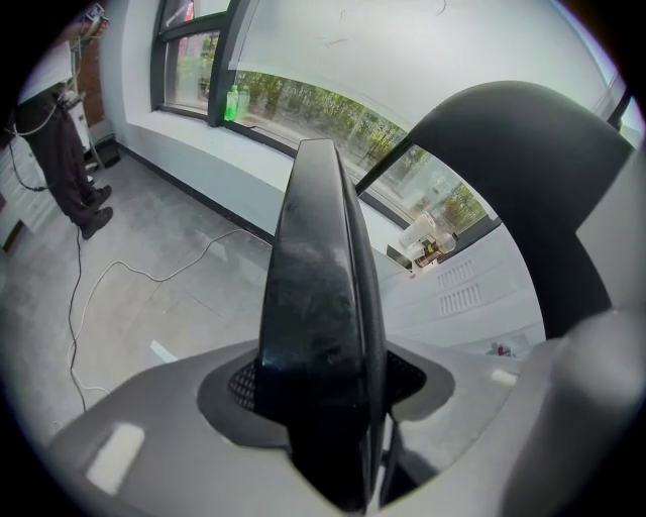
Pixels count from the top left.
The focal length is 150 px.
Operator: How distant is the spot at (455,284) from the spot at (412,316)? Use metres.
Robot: roughly 0.170 m
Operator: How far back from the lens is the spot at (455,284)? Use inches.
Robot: roughly 13.5 in
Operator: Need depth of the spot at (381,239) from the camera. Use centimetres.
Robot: roughly 66.1 cm
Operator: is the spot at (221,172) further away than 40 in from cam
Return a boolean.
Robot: false
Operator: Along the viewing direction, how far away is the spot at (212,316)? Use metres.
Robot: roughly 0.570 m
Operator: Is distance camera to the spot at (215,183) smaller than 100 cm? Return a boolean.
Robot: true
